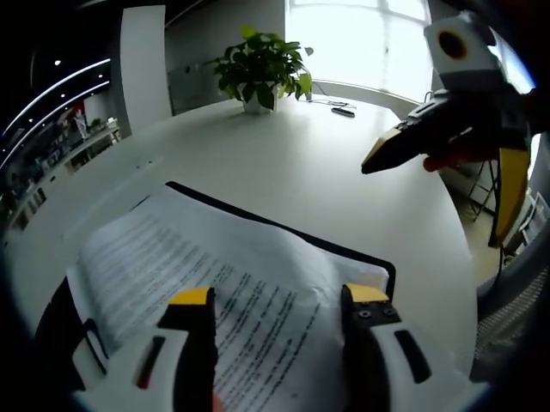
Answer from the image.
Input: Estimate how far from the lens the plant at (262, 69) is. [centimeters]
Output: 47.0 centimeters.
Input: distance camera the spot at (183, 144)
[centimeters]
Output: The spot at (183, 144) sits about 39.0 centimeters away.
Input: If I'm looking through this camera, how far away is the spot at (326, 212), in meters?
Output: That's 0.196 meters.
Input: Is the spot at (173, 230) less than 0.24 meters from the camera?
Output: yes
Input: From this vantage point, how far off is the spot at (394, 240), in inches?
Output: Maybe 6.3 inches.
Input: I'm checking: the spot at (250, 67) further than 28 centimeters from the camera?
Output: yes
